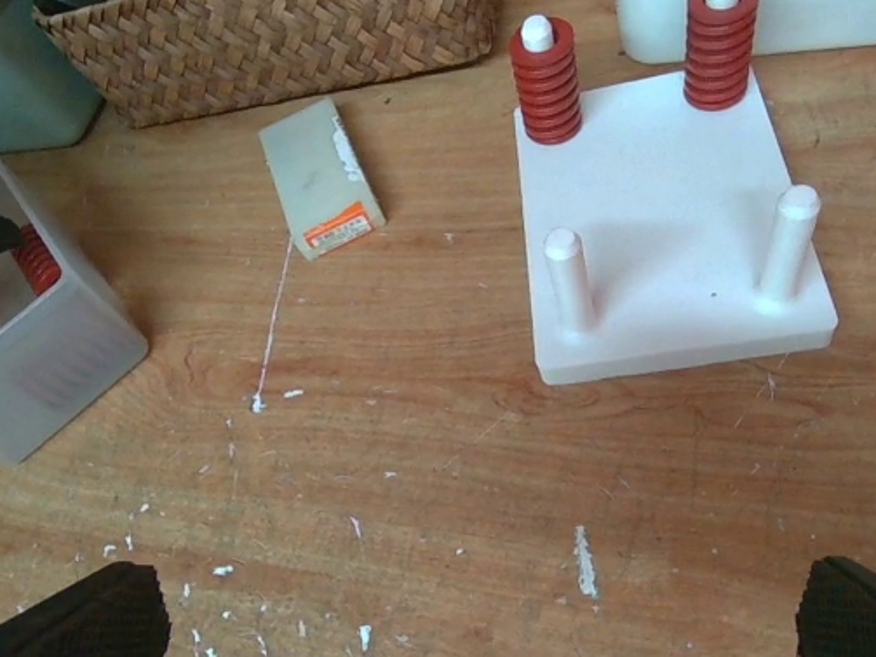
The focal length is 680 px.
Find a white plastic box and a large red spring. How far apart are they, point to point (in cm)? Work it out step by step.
White plastic box: pixel (18, 361), depth ~ 30.4 cm
Large red spring: pixel (718, 35), depth ~ 28.8 cm
Gap in the image plane ~ 34.2 cm
Depth gap = 30.4 - 28.8 = 1.6 cm
Distance = sqrt(gap in the image plane**2 + depth gap**2) = sqrt(34.2**2 + 1.6**2) = 34.2 cm
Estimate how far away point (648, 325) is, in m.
0.281
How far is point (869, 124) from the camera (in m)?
0.319
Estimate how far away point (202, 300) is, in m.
0.369
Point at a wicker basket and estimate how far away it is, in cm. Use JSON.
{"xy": [328, 18], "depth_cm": 36.7}
